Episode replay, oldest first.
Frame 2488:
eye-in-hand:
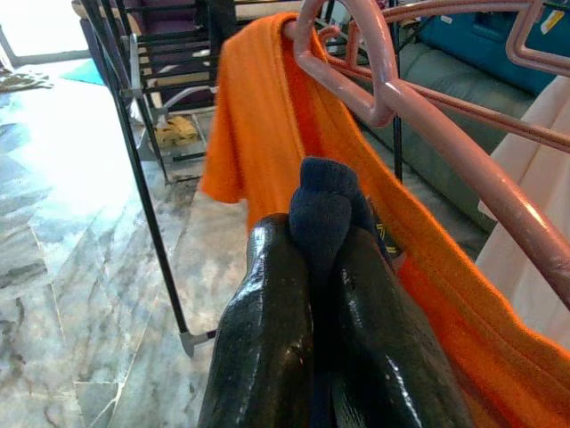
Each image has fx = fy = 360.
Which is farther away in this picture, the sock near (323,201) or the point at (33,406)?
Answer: The farther one is the point at (33,406).
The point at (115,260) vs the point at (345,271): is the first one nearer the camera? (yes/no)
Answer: No.
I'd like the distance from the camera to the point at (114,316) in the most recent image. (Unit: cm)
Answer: I'd estimate 89.4 cm.
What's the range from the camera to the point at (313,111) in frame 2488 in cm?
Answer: Looks like 17.8 cm.
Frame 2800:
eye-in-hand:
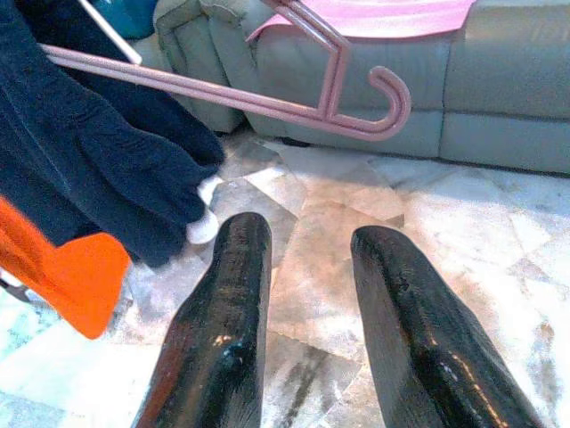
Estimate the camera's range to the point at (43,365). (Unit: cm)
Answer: Maybe 92.8 cm.
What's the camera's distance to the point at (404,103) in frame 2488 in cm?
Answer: 10.2 cm.
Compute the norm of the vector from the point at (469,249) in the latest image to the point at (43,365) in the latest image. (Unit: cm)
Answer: roughly 114.7 cm
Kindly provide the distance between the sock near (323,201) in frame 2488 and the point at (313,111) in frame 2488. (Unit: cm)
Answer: About 11.5 cm, straight-line.
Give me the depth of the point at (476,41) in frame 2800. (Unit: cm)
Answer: I'd say 82.9 cm.
